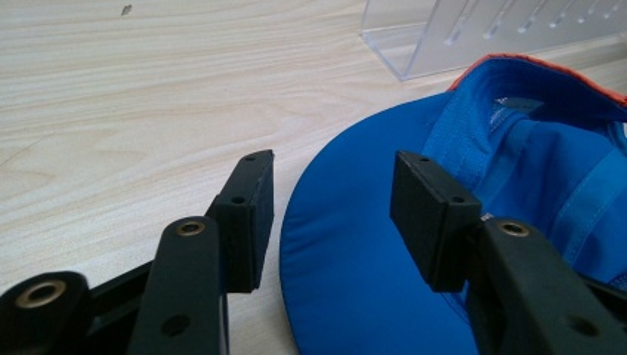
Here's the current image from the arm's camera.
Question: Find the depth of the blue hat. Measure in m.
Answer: 0.169

